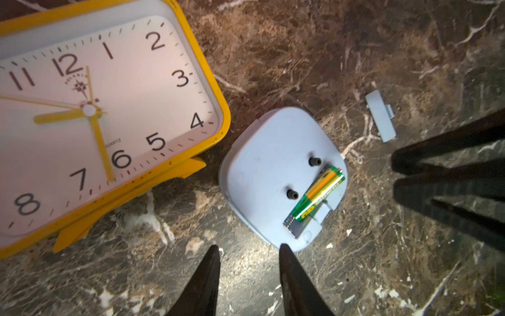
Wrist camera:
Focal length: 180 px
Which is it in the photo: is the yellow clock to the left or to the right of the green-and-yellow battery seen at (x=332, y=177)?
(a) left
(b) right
(a) left
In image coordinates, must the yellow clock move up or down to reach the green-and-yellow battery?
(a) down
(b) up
(a) down
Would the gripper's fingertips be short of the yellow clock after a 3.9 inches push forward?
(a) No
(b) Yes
(a) No
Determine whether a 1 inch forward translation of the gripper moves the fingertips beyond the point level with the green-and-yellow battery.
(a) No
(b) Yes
(a) No
